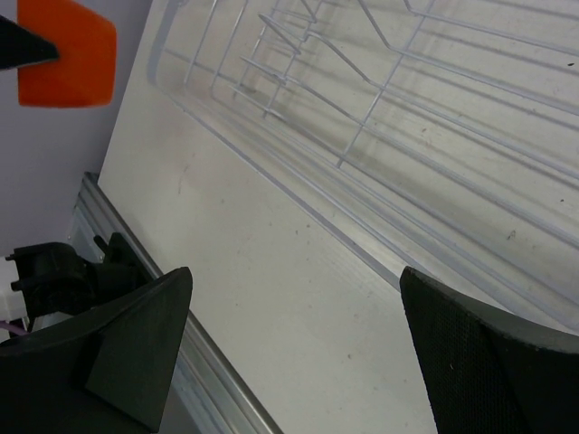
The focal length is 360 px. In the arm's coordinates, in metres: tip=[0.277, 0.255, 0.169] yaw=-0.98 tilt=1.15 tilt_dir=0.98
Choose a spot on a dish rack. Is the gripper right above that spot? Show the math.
Dish rack: at (414, 122)
Where the gripper would land: (428, 266)
Gap right in the picture ~ -0.004 m
Gap up in the picture ~ 0.114 m
Picture right, in the arm's axes = (cos(yaw), sin(yaw)) = (cos(-0.98), sin(-0.98)) = (0.557, -0.830)
Picture up, in the arm's axes = (-sin(yaw), cos(yaw)) = (0.830, 0.557)
Move = gap right * picture right + gap up * picture up = -0.004 * (0.557, -0.830) + 0.114 * (0.830, 0.557) = (0.092, 0.067) m
New position = tip + move = (0.277, 0.255) + (0.092, 0.067) = (0.369, 0.322) m
Distance to move = sqrt(0.092**2 + 0.067**2) = 0.114 m
Lined up (within 0.02 m)? 0.114 >= 0.02, so no
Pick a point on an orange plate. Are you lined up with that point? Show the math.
Orange plate: at (79, 80)
Where the gripper would land: (428, 266)
Gap right in the picture ~ -0.254 m
Gap up in the picture ~ 0.169 m
Picture right, in the arm's axes = (cos(yaw), sin(yaw)) = (cos(-0.98), sin(-0.98)) = (0.557, -0.830)
Picture up, in the arm's axes = (-sin(yaw), cos(yaw)) = (0.830, 0.557)
Move = gap right * picture right + gap up * picture up = -0.254 * (0.557, -0.830) + 0.169 * (0.830, 0.557) = (-0.001, 0.305) m
New position = tip + move = (0.277, 0.255) + (-0.001, 0.305) = (0.276, 0.560) m
Distance to move = sqrt((-0.001)**2 + 0.305**2) = 0.305 m
Lined up (within 0.02 m)? 0.305 >= 0.02, so no
